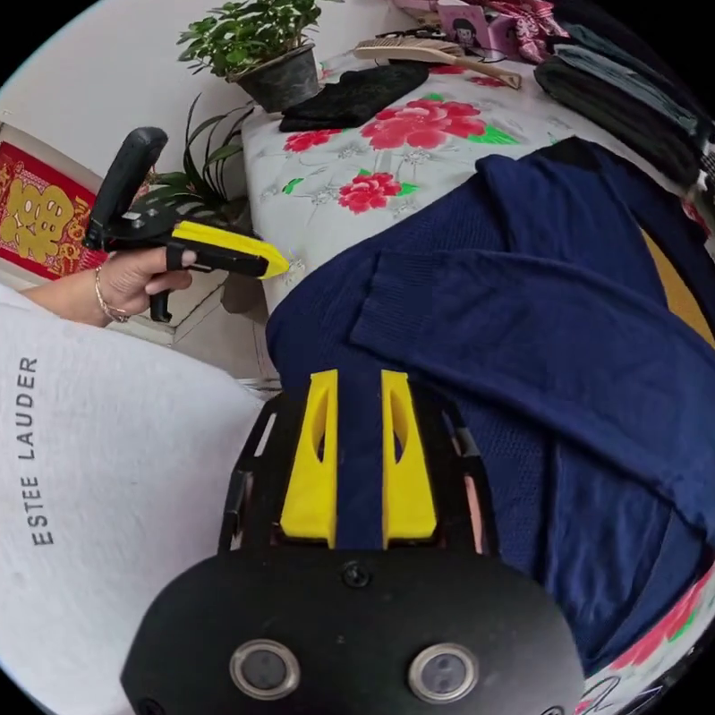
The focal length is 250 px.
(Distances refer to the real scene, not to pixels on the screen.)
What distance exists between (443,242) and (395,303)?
79mm

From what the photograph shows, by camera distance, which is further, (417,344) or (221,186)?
(221,186)

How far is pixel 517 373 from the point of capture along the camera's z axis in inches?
6.69

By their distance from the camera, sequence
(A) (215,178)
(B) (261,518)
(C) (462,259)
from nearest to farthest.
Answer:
(B) (261,518), (C) (462,259), (A) (215,178)

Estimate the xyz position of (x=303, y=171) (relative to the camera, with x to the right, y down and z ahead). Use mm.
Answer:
(-80, -296, 335)

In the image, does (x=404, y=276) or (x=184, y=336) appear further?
(x=184, y=336)

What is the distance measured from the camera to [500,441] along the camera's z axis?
16.2 centimetres

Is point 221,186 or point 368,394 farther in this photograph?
point 221,186

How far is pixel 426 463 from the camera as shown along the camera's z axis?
0.07 meters

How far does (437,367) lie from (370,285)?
95 mm

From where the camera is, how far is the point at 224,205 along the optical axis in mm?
872

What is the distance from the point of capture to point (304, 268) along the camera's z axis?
263 millimetres

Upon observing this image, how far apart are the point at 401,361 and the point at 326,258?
0.14 meters

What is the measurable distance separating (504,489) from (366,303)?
0.19m

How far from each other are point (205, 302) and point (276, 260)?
1.84 m

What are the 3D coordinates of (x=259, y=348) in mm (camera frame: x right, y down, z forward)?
(-560, -57, 1384)

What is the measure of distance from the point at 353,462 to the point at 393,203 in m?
0.27

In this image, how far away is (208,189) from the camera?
780mm

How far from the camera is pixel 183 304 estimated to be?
1623 mm

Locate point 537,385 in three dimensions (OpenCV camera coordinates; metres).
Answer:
(0.136, 0.018, 0.163)

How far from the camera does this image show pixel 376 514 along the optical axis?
0.576 feet

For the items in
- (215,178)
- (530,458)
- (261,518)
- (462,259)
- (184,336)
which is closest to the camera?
(261,518)

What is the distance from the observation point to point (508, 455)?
0.516ft
